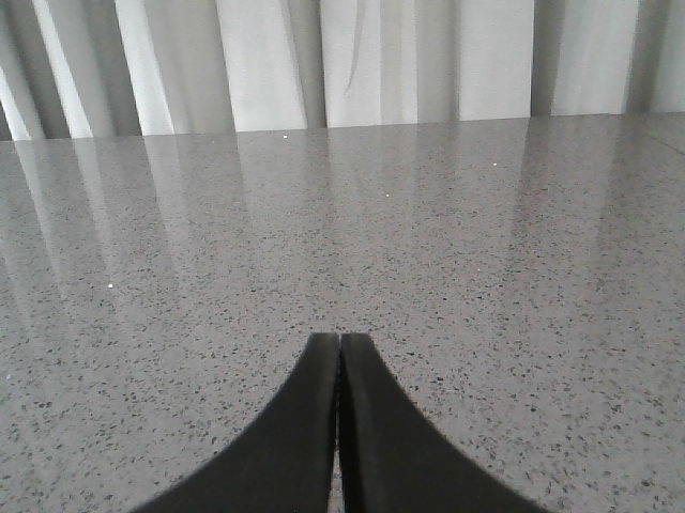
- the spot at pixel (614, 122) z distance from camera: 0.663m
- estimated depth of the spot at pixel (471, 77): 0.690m
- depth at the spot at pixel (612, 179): 0.492m
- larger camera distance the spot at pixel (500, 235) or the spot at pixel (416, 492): the spot at pixel (500, 235)
